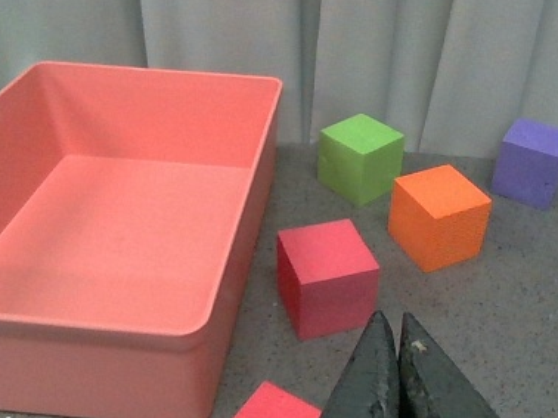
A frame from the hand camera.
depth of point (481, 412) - 7.2 centimetres
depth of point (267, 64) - 62.1 centimetres
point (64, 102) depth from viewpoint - 60.3 centimetres
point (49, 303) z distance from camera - 46.0 centimetres
